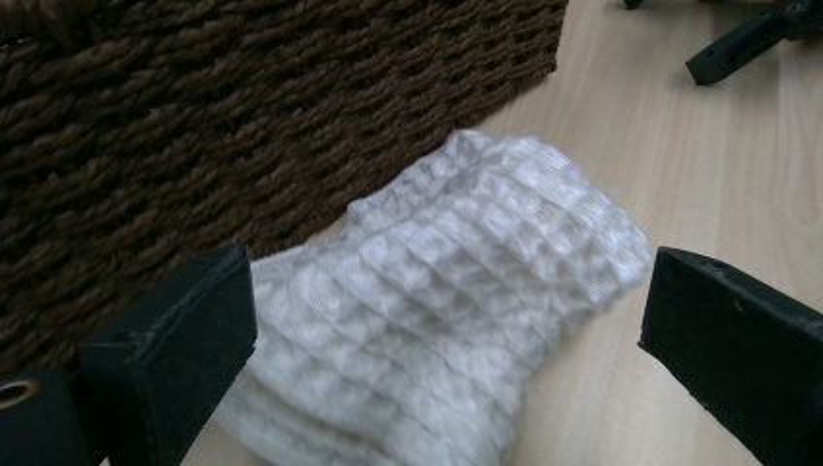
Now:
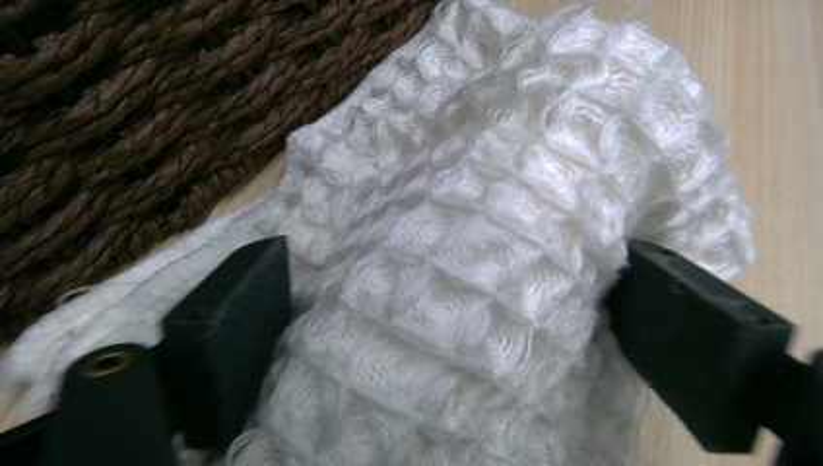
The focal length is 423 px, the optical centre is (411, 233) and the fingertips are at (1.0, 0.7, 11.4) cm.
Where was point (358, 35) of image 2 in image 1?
[401, 143]
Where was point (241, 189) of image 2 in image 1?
[324, 229]
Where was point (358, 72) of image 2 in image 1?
[400, 164]
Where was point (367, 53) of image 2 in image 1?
[407, 152]
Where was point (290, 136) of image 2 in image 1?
[349, 204]
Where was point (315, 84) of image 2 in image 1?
[374, 170]
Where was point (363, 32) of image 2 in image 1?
[405, 141]
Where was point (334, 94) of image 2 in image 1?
[385, 176]
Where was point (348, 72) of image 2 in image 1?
[395, 163]
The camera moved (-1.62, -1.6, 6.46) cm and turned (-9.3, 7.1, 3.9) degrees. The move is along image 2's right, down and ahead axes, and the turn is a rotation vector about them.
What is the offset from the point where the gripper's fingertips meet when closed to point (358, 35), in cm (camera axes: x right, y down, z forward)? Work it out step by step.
Match in image 1: (401, 143)
Lens distortion: small
With the camera's turn undone = (401, 143) rotated by (9.3, -7.1, -3.9) degrees = (337, 69)
Disparity in y = 69 - 35 = 34 px
Pixels from centre = 69 - 233 = -164 px
Depth = (focal length * move down - pixels from centre * move ahead) / disparity = (423 * (-1.6) - (-164) * 6.46) / 34 = (-676.8 - (-1059.44)) / 34 = 382.64 / 34 = 11.3 cm
Right of the camera = (x - centre x) * depth / focal length = (358 - 411) * 11.3 / 423 = -1.4 cm
Down from the camera = (y - centre y) * depth / focal length = (35 - 233) * 11.3 / 423 = -5.3 cm
From the fingertips = (right, down, depth) - fingertips = (-1.4, -5.3, 11.3) - (1.0, 0.7, 11.4) = (-2.4, -6.0, -0.1) cm
Between the fingers? no
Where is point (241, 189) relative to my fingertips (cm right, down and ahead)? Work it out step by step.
Match in image 1: (324, 229)
Lens distortion: small
With the camera's turn undone = (324, 229) rotated by (9.3, -7.1, -3.9) degrees = (263, 166)
Disparity in y = 166 - 189 = -23 px
Pixels from centre = 166 - 233 = -67 px
Depth = (focal length * move down - pixels from centre * move ahead) / disparity = (423 * (-1.6) - (-67) * 6.46) / (-23) = (-676.8 - (-432.82)) / (-23) = -243.98 / (-23) = 10.6 cm
Right of the camera = (x - centre x) * depth / focal length = (241 - 411) * 10.6 / 423 = -4.3 cm
Down from the camera = (y - centre y) * depth / focal length = (189 - 233) * 10.6 / 423 = -1.1 cm
From the fingertips = (right, down, depth) - fingertips = (-4.3, -1.1, 10.6) - (1.0, 0.7, 11.4) = (-5.3, -1.8, -0.8) cm
Between the fingers? no
